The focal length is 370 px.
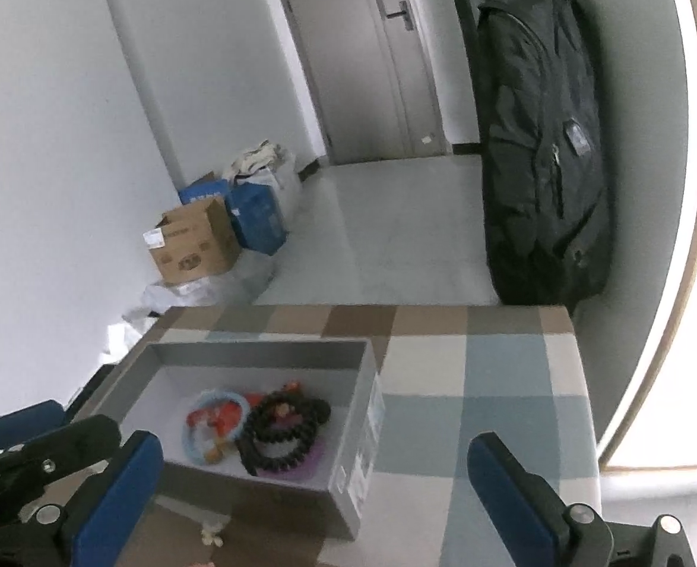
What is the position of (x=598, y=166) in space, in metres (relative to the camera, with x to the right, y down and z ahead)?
(0.278, -0.138, 0.325)

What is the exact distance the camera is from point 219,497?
163 millimetres

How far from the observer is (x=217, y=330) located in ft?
1.19

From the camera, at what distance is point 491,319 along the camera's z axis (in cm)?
28.8

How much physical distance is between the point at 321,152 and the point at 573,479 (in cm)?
263.4

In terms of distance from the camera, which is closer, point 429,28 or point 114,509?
point 114,509

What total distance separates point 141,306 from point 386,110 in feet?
6.33

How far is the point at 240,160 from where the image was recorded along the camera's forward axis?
56.09 inches

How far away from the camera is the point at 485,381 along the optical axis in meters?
0.24

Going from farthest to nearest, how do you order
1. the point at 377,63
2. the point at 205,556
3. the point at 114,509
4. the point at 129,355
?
1. the point at 377,63
2. the point at 129,355
3. the point at 205,556
4. the point at 114,509

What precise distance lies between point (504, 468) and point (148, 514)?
0.768 feet

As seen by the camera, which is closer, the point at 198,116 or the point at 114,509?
the point at 114,509

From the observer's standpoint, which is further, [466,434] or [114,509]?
[466,434]

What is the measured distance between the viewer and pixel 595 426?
38.1 centimetres

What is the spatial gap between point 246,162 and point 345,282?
2.177ft

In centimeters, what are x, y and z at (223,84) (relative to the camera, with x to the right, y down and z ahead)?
(-59.8, -102.6, 158.3)

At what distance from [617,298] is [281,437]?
41.5 cm

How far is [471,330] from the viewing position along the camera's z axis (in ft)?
0.93

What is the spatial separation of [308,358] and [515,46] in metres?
0.36

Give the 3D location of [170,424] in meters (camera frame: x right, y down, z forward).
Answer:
(-0.145, 0.113, 0.257)

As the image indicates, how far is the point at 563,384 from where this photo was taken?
0.705ft

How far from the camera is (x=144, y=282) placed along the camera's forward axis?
1.16m

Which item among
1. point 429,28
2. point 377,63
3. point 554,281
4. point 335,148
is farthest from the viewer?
point 335,148
